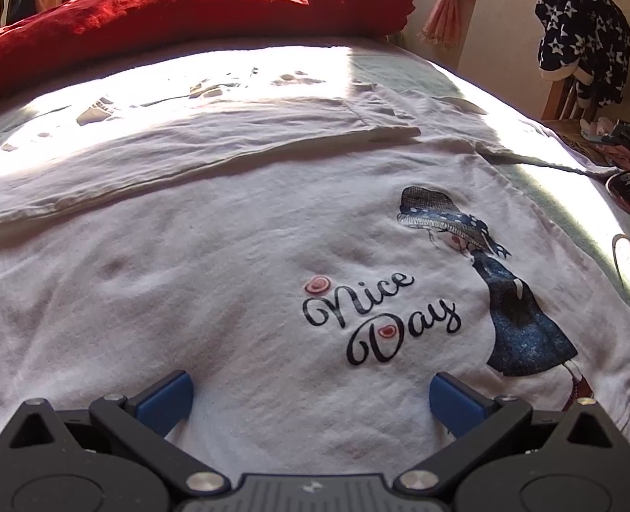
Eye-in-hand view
Query: depth of pixel 138,117
Result: Along the camera's viewing axis, pixel 138,117 is 11.9 inches out.
Query: Give the depth of pixel 480,442 relative to the camera.
Result: The picture puts pixel 480,442 at a depth of 2.6 inches.
Query: Camera-to-pixel 286,222 range?
Result: The picture puts pixel 286,222 at a depth of 8.1 inches.
